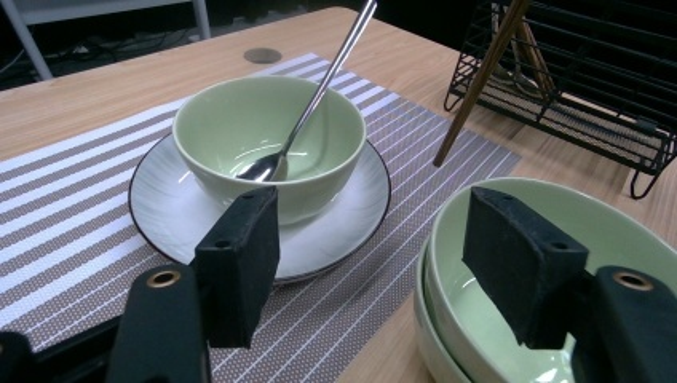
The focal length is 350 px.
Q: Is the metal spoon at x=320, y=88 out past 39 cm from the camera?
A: no
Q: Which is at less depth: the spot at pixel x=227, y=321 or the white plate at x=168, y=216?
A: the spot at pixel x=227, y=321
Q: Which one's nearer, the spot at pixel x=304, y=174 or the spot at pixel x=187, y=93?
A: the spot at pixel x=304, y=174
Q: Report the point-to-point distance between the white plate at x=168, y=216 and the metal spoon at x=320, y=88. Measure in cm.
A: 14.1 cm
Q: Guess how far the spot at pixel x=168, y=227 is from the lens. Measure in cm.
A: 22.9 cm
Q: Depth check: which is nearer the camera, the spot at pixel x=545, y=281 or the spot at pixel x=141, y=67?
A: the spot at pixel x=545, y=281
